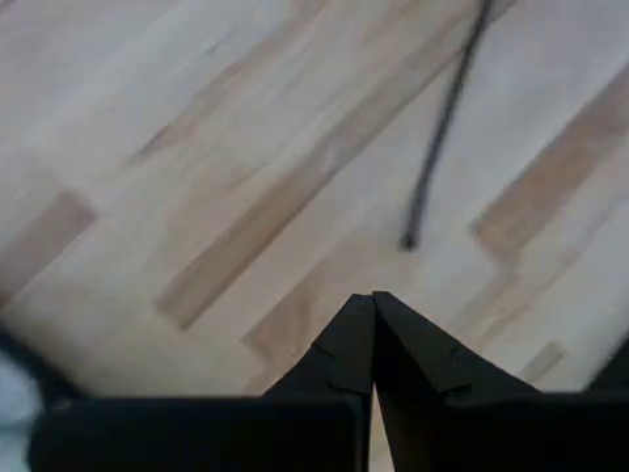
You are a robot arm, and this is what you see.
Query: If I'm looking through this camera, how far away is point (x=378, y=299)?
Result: Its depth is about 9.8 centimetres.
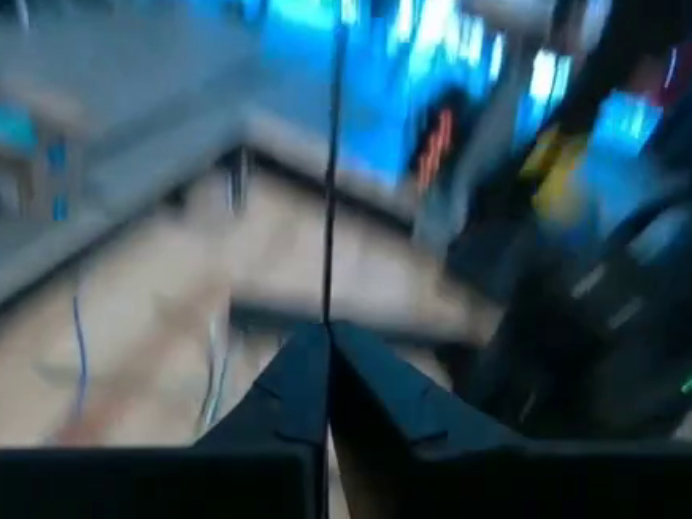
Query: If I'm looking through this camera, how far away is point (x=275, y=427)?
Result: Its depth is about 6.2 centimetres.
